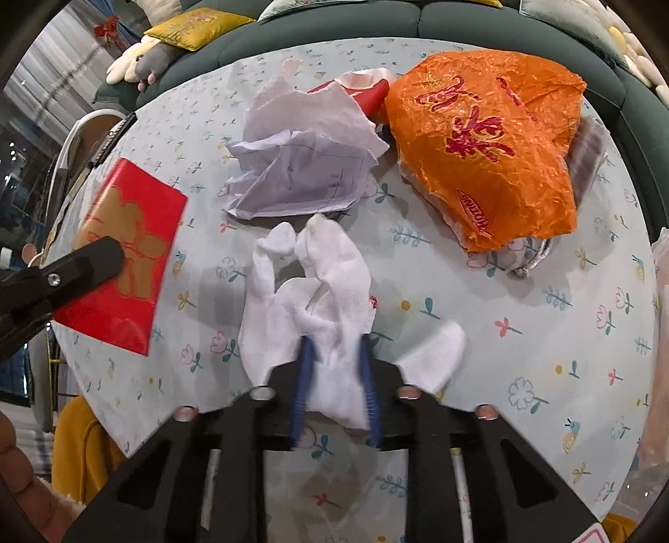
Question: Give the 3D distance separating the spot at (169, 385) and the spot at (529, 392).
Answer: about 8.9 in

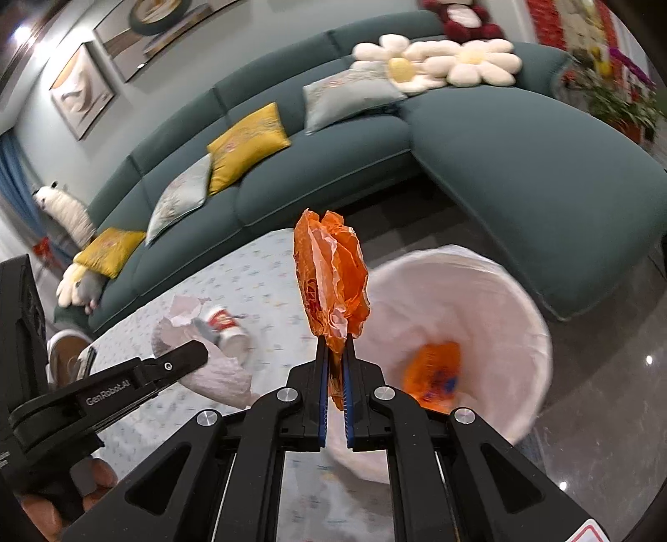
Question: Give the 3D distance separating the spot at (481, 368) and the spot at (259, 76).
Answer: about 61.6 in

